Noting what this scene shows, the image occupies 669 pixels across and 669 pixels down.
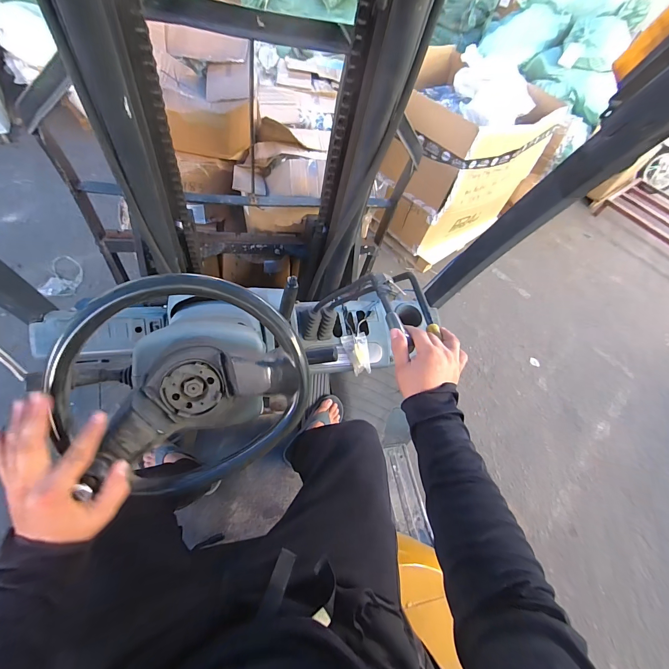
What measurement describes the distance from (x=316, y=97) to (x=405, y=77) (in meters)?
1.17

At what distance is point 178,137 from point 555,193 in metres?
1.22

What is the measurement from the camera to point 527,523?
5.467 feet

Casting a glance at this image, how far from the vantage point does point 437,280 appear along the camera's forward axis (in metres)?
0.90

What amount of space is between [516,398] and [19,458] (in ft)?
7.27

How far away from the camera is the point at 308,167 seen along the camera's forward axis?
1276 millimetres

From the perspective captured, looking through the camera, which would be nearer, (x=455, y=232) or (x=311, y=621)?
(x=311, y=621)

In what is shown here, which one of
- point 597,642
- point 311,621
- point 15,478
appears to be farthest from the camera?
point 597,642

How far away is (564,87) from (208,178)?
2337 millimetres

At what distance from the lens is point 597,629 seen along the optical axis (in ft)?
4.82

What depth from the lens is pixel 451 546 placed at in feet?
1.14

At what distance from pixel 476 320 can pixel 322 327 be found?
1863 mm

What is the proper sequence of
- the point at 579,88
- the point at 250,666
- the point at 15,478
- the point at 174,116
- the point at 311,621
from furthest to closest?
the point at 579,88, the point at 174,116, the point at 311,621, the point at 250,666, the point at 15,478

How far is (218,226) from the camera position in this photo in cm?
149.5

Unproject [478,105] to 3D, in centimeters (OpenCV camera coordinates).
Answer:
(91.5, -145.9, 204.8)

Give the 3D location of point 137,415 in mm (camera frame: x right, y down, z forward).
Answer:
(-237, 98, 388)

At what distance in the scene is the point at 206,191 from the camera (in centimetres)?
130.9

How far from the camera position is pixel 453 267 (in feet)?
2.75

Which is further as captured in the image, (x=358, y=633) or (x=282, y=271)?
(x=282, y=271)

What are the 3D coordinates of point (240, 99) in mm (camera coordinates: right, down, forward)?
(-340, -851, 1167)

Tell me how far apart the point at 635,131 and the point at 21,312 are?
109.0 cm

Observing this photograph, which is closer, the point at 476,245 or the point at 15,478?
the point at 15,478

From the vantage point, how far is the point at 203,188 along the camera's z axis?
131.4 centimetres
